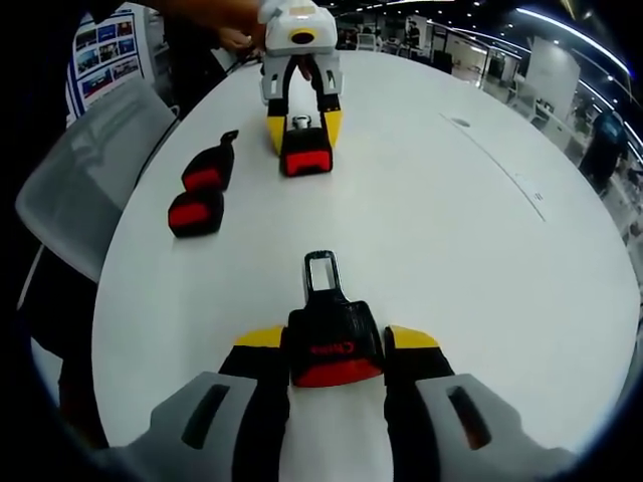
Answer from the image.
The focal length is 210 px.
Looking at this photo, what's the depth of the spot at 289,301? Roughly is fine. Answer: 6 in
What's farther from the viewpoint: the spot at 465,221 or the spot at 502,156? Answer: the spot at 502,156
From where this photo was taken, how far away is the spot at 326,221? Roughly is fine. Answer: 7 in
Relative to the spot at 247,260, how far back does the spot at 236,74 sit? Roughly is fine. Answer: 23 in
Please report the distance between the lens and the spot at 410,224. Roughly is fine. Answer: 7 in
